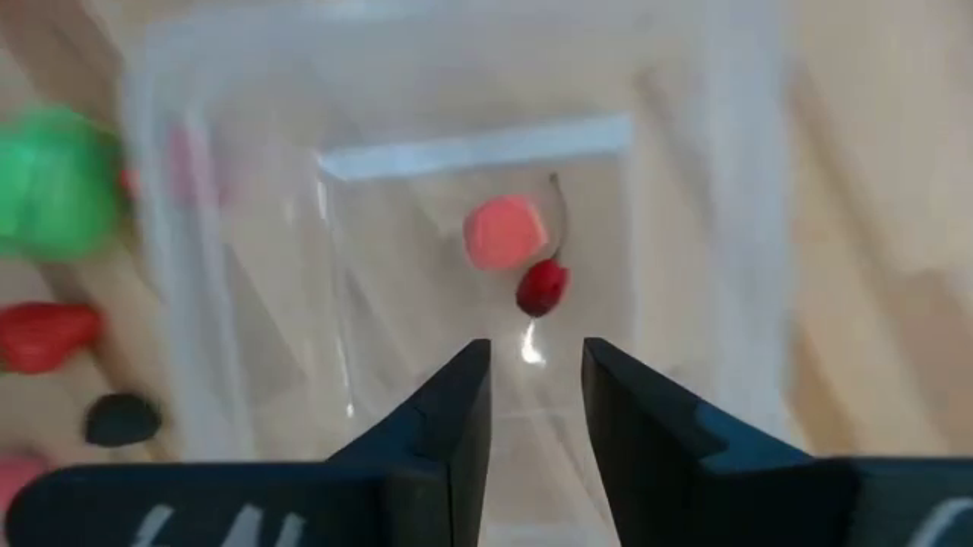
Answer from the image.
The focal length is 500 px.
In the approach direction, what's the distance between the fingertips and the red cherry? Tell me briefly. -> About 7.6 cm, forward only.
